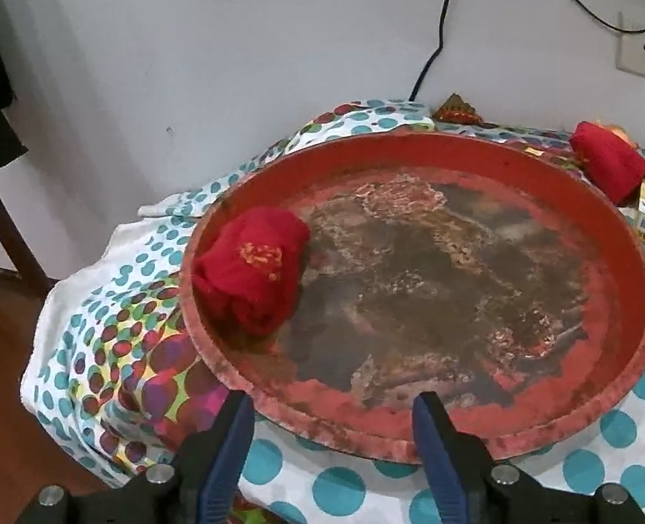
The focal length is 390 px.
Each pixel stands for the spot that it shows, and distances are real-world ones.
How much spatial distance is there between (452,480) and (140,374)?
211 millimetres

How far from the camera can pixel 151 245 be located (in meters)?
0.621

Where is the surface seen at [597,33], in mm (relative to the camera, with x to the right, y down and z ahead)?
(356, -313, 348)

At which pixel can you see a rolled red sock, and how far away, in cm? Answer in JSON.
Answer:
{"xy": [254, 264], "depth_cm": 21.2}

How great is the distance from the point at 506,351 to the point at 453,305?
0.157ft

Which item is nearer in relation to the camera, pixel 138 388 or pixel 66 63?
pixel 138 388

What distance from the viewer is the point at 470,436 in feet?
0.285

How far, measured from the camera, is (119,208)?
0.862m

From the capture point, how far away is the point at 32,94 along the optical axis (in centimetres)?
70.6

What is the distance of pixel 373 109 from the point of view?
0.473 metres

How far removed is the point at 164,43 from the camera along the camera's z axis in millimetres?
559

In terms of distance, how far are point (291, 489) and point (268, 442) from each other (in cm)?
2.8

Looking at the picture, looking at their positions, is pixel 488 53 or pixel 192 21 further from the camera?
pixel 192 21

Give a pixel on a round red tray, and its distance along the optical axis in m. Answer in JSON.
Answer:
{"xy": [633, 264], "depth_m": 0.204}

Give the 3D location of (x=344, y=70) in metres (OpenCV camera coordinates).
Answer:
(0.030, -0.282, 0.518)

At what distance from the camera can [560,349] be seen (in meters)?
0.196

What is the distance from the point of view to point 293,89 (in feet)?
1.839

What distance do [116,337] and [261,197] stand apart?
0.768 feet

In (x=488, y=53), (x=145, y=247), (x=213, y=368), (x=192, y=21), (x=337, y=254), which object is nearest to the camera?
(x=213, y=368)
